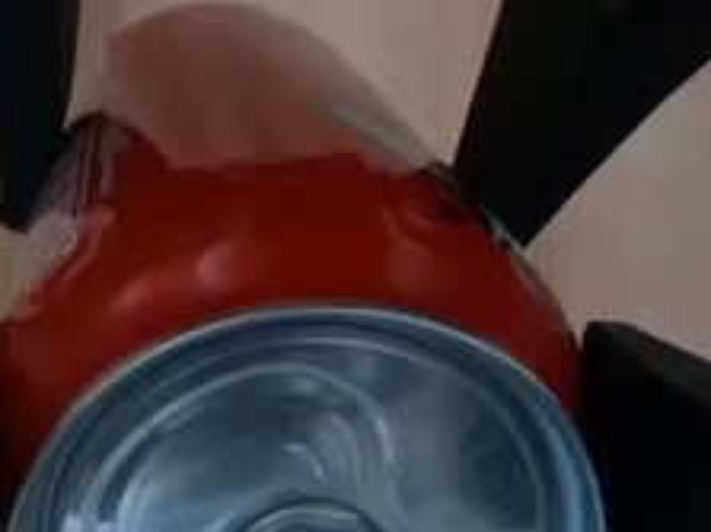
If you measured straight from the spot at pixel column 58, row 97 to the spot at pixel column 467, row 441 with a ruler, what would you get (cm)?
6.5 centimeters.
Which one's further back, the spot at pixel column 616, row 33 or the spot at pixel column 467, row 441?
The spot at pixel column 616, row 33.
Quick one: the spot at pixel column 161, row 301 or the spot at pixel column 671, row 116, which is farther out from the camera?
The spot at pixel column 671, row 116.
Say the depth of the spot at pixel column 671, row 316. Answer in cm.
32.3 centimeters.
Which is nearer to the camera, would you say: the spot at pixel column 667, row 262 or the spot at pixel column 58, row 97?
The spot at pixel column 58, row 97.
